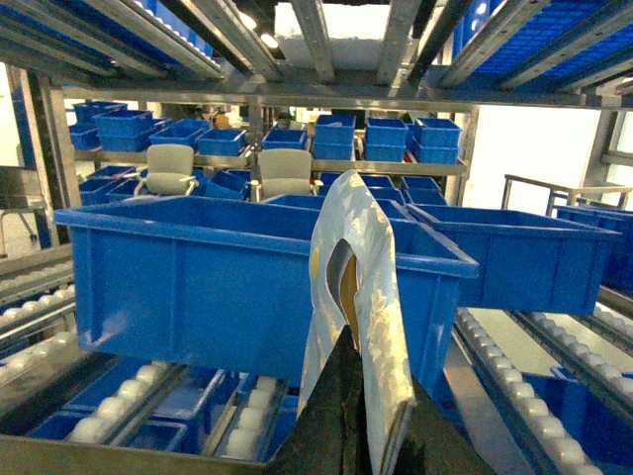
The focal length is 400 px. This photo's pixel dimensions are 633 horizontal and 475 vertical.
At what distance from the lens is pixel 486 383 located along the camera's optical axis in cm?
58.1

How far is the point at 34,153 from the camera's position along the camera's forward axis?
3.457 ft

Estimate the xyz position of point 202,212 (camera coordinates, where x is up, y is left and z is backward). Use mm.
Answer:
(67, 242, -781)

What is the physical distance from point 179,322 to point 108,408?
114 millimetres

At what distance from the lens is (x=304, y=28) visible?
68.2 cm

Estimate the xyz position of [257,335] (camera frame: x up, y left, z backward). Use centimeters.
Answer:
(-10.4, 7.8, -46.0)

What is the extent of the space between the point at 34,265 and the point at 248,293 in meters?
0.798

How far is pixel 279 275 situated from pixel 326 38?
0.522 m

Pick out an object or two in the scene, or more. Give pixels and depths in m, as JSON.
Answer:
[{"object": "flower gift bag", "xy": [371, 257], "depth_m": 0.092}]

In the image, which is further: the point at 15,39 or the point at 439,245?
the point at 15,39

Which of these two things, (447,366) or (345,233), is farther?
(447,366)

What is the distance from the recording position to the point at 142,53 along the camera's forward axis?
95.3cm

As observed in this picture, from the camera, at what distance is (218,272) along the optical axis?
1.449 feet

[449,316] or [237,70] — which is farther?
[237,70]

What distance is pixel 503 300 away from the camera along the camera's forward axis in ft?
2.572

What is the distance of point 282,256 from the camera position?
0.428 meters

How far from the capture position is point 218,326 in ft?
1.513

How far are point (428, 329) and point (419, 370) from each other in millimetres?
55
